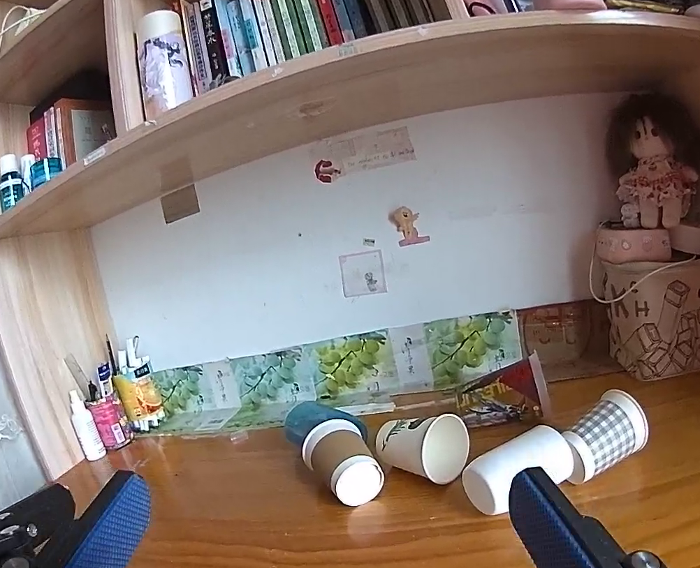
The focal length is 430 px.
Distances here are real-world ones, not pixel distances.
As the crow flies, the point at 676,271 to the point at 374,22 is 0.517 meters.
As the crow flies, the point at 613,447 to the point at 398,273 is 0.442 meters.
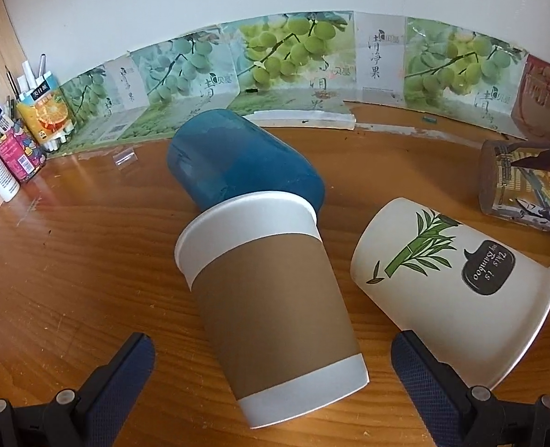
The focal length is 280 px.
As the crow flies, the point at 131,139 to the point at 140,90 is 0.116 meters.
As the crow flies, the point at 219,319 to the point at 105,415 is 0.055 meters.
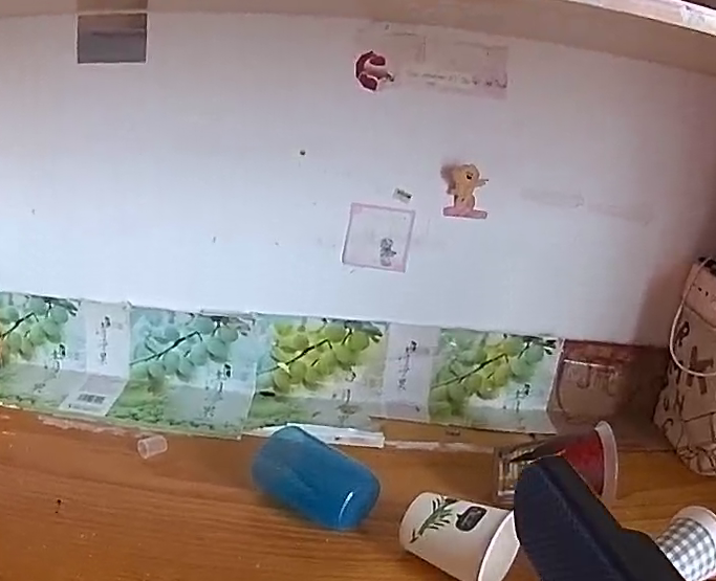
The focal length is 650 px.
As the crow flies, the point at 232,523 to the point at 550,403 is 0.436 meters.
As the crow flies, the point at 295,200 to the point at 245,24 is 0.199 meters.
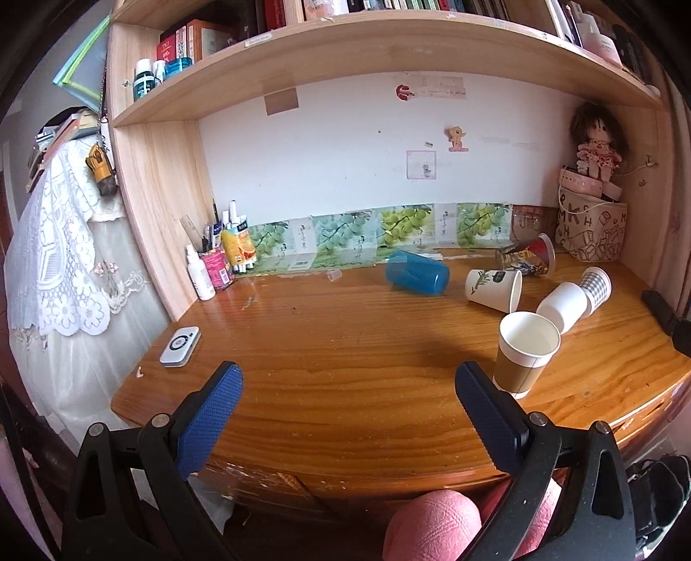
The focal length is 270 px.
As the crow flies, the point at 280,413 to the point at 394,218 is 0.509 meters.
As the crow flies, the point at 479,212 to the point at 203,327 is 0.682 meters.
